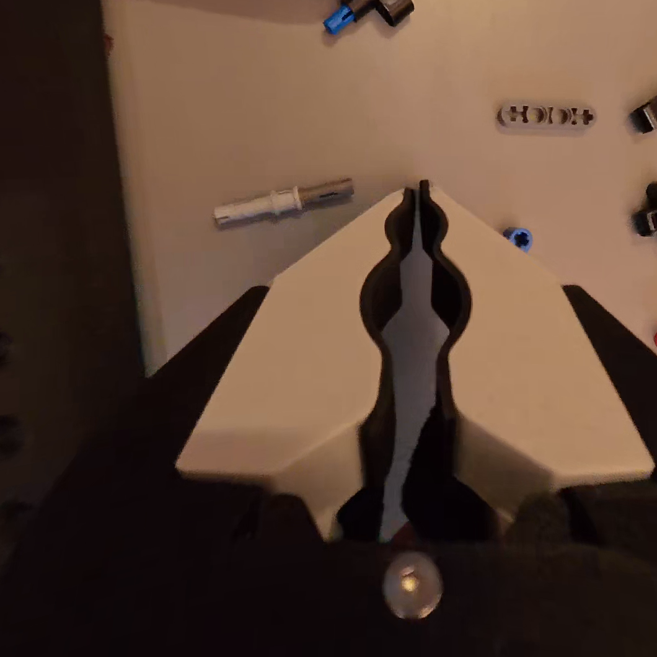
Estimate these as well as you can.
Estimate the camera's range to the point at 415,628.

It's about 5.2 cm away.

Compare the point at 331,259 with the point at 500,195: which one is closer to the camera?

The point at 331,259 is nearer the lens.

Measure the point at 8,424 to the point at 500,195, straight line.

Roughly 14.6 cm in a straight line.

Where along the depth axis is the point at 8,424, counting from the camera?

Depth: 14.6 cm.

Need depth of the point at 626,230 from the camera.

Close to 14.9 cm.

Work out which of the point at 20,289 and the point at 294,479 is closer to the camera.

The point at 294,479, by the look of it.

